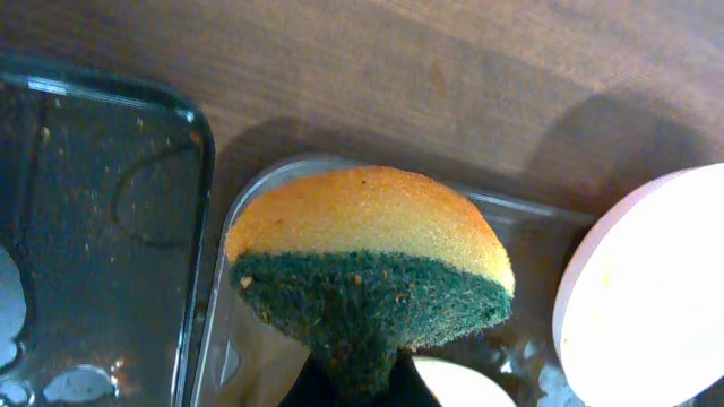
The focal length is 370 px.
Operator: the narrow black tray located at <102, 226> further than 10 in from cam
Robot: No.
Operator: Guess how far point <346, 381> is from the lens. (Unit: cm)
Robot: Roughly 6 cm.
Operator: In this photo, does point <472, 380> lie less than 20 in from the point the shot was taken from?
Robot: Yes.
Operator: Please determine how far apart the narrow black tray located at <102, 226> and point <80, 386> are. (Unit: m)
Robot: Roughly 0.09 m.
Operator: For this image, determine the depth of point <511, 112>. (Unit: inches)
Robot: Roughly 9 in.
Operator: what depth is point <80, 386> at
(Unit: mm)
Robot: Roughly 189 mm.
